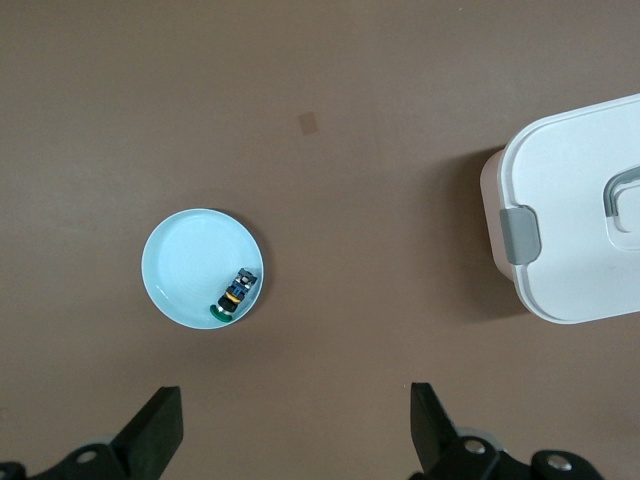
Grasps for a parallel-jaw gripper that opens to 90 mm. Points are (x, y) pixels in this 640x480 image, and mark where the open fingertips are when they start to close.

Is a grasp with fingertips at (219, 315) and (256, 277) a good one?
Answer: No

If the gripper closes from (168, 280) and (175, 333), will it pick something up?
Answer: No

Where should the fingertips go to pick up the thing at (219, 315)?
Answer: [[217, 289], [239, 324]]

